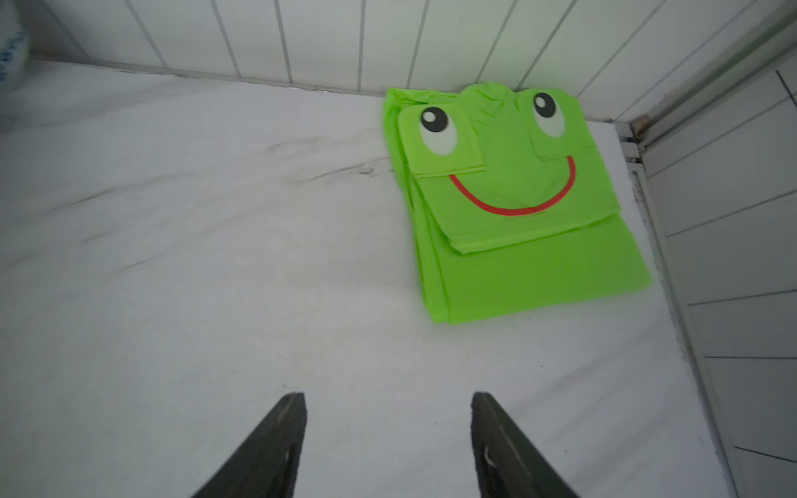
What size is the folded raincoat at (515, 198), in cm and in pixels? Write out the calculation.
Actual size ≈ 23.2 cm
Edge pixels: (489, 83), (540, 306)
Size in the image = √((540 − 489)² + (306 − 83)²) = 229 px
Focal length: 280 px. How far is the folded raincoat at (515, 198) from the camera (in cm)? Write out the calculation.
Depth = focal length × actual size ÷ size in the image = 280 × 23.2 ÷ 229 = 28.4 cm
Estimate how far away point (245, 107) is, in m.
0.297
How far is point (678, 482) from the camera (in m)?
0.232
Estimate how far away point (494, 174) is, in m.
0.287
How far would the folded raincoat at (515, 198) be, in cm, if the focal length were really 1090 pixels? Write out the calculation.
Depth = focal length × actual size ÷ size in the image = 1090 × 23.2 ÷ 229 = 110.4 cm
